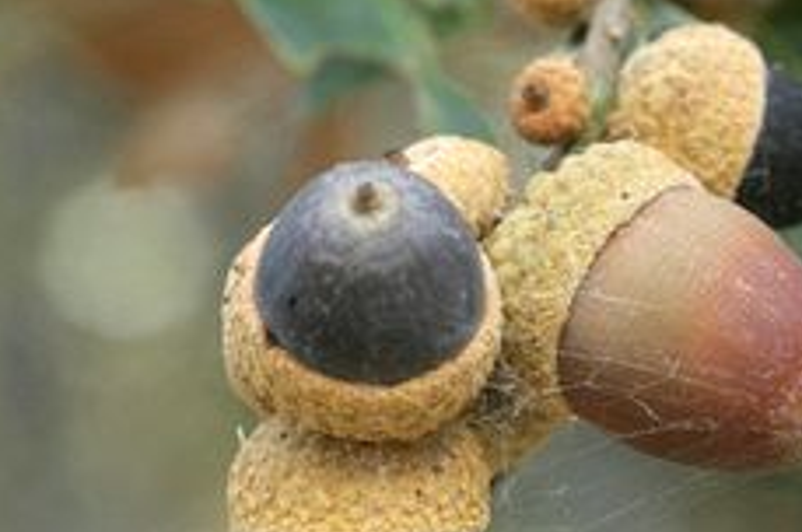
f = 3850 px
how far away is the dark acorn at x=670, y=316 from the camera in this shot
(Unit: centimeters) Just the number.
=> 23.7
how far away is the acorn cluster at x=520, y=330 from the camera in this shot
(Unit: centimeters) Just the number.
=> 24.1
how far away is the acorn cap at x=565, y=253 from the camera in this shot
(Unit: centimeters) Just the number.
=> 24.0
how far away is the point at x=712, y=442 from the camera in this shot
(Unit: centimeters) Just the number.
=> 24.0
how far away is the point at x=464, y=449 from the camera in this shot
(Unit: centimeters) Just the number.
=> 23.9
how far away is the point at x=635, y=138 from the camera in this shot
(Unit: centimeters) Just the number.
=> 25.3
